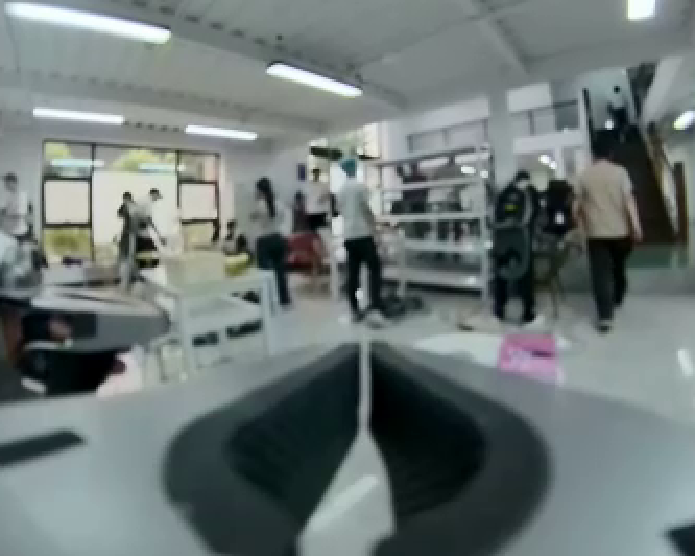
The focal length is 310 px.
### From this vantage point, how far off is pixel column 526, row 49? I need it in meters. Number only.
2.61

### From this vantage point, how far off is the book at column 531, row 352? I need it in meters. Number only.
0.86

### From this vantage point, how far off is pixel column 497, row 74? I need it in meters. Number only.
3.20

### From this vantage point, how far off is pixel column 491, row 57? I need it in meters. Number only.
2.90

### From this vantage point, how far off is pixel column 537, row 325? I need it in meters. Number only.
2.62

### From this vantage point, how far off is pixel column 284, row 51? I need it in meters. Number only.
2.74

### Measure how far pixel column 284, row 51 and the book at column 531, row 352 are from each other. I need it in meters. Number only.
3.46

